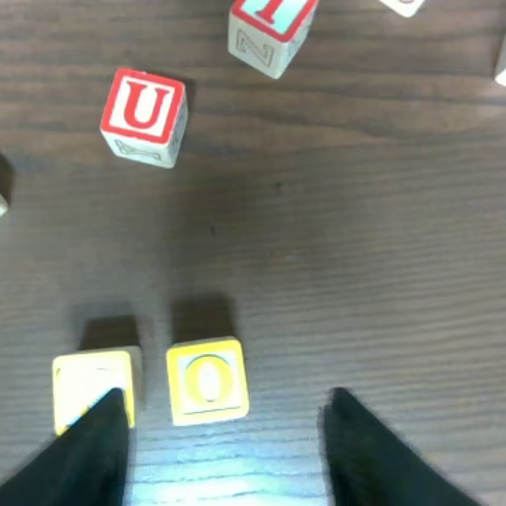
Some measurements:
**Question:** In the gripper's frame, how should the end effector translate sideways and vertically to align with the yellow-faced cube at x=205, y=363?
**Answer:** Shift 0.006 m left and 0.045 m down.

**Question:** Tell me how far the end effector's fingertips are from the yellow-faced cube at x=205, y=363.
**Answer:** Something like 0.084 m.

